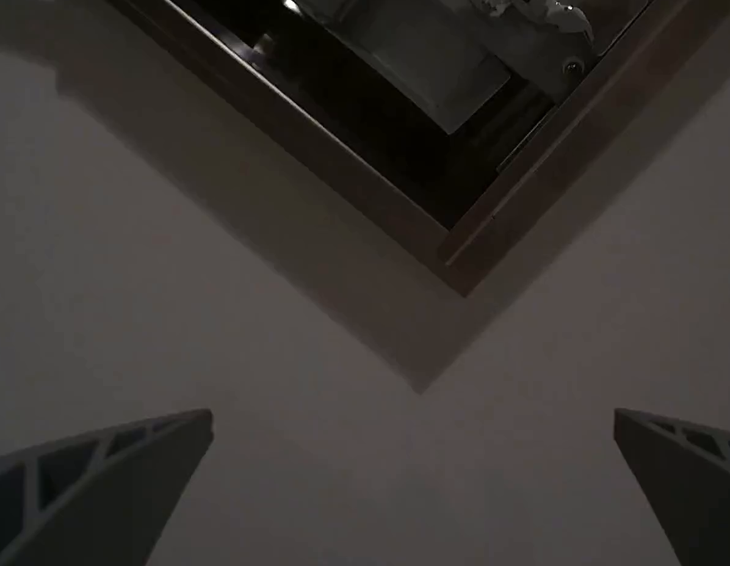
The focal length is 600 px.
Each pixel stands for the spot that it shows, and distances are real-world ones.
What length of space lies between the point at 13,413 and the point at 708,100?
54.7 centimetres

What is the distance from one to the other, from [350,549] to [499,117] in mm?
339

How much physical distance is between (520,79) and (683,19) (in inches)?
3.12

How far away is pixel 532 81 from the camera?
0.270 m

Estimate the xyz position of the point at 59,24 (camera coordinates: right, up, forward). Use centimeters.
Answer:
(-19.4, 16.1, 35.8)

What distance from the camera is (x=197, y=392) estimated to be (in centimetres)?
42.8

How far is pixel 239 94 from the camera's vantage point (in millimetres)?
292

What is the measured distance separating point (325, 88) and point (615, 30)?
139 mm

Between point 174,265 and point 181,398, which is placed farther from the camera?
point 181,398

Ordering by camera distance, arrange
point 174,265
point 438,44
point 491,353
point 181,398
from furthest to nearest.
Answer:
point 181,398
point 174,265
point 491,353
point 438,44

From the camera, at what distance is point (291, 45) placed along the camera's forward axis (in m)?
0.290

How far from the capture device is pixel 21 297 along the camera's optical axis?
436 millimetres

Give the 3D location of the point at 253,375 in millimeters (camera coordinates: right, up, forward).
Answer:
(-77, -64, 412)

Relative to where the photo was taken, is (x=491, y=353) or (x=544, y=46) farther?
(x=491, y=353)

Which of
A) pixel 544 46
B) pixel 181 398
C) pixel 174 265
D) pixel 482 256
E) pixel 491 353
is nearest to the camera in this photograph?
pixel 544 46

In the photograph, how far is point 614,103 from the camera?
0.888ft

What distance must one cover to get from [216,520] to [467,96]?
375 mm

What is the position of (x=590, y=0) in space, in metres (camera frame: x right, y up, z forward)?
(0.096, 0.122, 0.238)

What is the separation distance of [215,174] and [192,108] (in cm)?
4.2

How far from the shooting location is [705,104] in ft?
0.943

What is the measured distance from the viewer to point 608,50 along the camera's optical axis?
0.243m

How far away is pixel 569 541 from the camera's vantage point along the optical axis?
0.404 meters

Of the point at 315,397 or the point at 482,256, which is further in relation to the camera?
the point at 315,397
